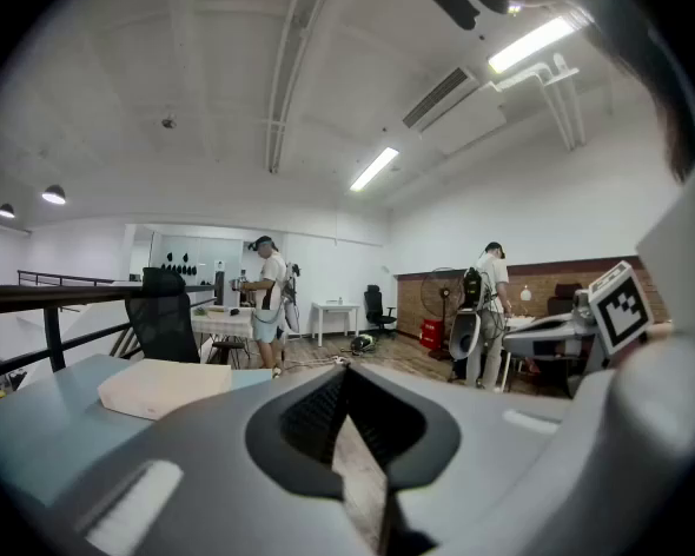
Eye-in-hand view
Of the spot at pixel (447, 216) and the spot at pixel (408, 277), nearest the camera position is the spot at pixel (447, 216).
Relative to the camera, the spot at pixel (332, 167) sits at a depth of 10.2 feet.
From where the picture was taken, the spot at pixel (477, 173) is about 7.2 feet away.
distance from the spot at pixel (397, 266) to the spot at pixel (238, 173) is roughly 12.9 feet
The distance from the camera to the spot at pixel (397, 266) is 13.3 feet.
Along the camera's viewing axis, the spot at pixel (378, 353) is 8.9 feet out.
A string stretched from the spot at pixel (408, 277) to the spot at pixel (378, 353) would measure 6.2 feet.
